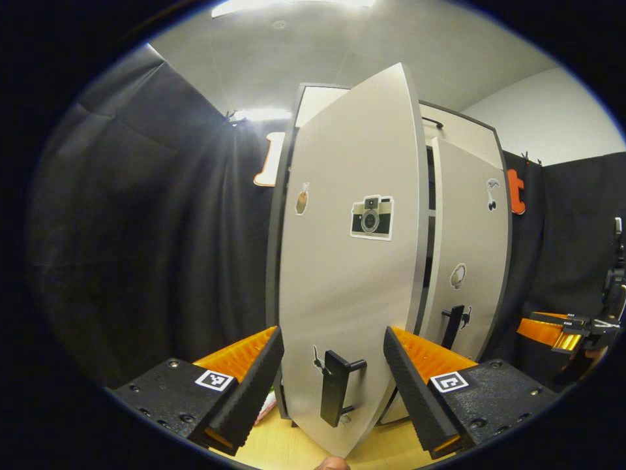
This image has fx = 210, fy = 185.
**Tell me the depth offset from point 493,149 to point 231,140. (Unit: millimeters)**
Approx. 499 mm

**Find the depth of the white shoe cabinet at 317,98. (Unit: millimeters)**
Approx. 364 mm

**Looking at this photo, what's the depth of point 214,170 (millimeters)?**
Approx. 781 mm

